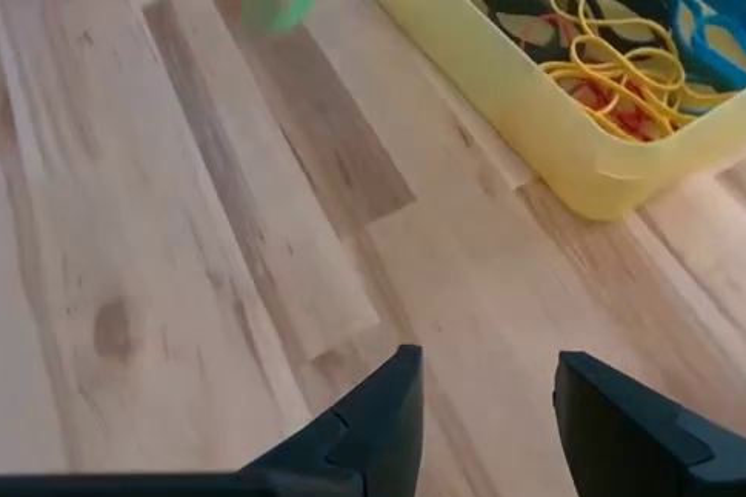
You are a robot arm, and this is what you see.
| the shallow translucent yellow plastic bin at (603, 171) distance to camera | 19.5 centimetres |
| left/right shift for the shallow translucent yellow plastic bin at (603, 171) | right by 5.0 centimetres |
